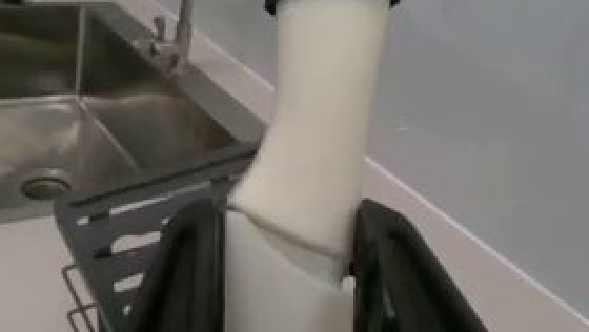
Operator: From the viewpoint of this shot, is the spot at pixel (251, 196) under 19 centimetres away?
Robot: yes
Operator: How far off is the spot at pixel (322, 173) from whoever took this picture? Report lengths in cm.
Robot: approximately 10.4 centimetres
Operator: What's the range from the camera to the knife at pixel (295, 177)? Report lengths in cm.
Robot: approximately 10.4 centimetres
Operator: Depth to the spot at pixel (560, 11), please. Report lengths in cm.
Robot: approximately 69.3 centimetres
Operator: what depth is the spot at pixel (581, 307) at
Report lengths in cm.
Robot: approximately 70.3 centimetres
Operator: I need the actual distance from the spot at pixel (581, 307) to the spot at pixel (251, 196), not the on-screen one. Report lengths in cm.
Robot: approximately 68.0 centimetres
